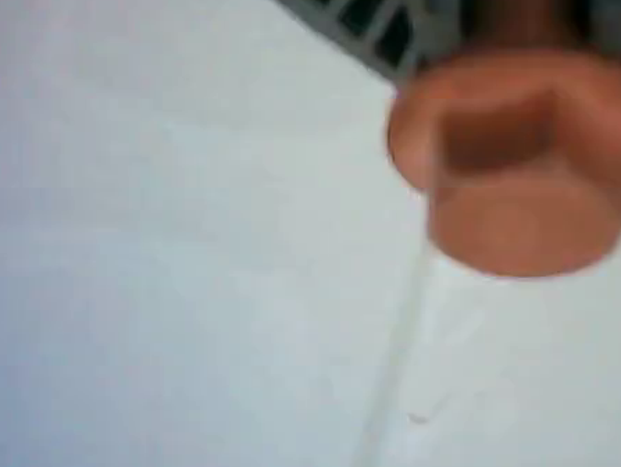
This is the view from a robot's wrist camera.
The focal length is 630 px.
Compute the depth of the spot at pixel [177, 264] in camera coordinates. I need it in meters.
0.201 meters

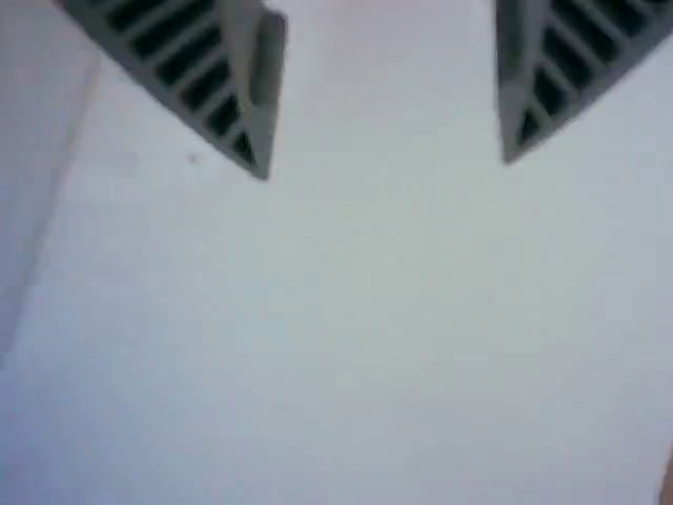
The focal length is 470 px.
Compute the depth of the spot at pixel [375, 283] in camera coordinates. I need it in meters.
0.199 meters

